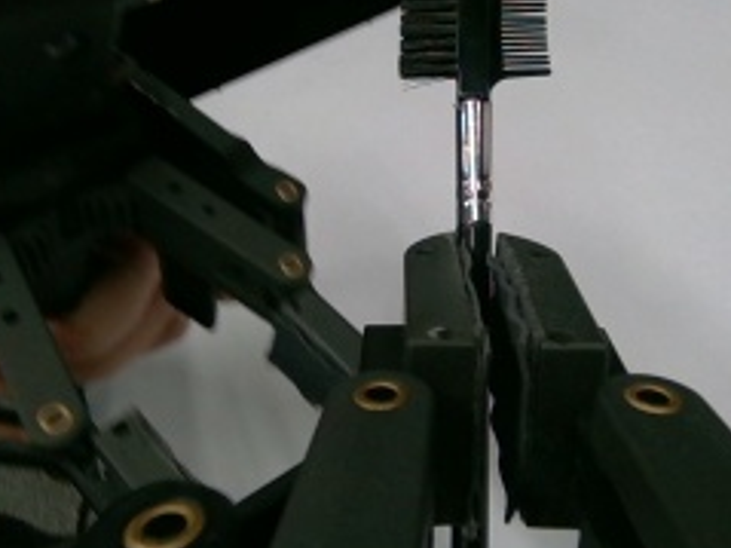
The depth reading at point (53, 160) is 16 centimeters.
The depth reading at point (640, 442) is 6 centimeters.
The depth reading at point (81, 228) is 17 centimeters.
